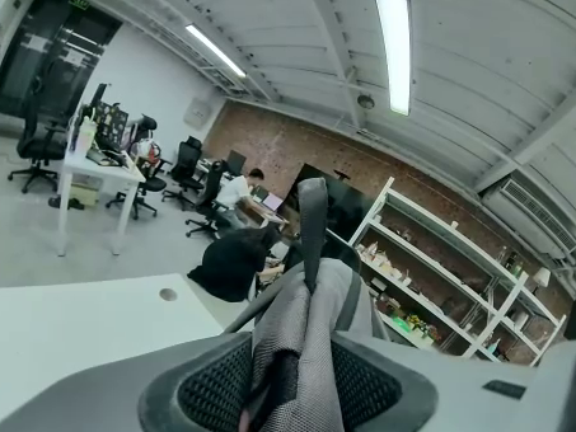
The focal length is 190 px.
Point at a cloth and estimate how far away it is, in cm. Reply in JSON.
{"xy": [237, 189], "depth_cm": 248.5}
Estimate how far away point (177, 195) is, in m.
3.167
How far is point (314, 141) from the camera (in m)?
3.244
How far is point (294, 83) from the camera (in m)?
2.829
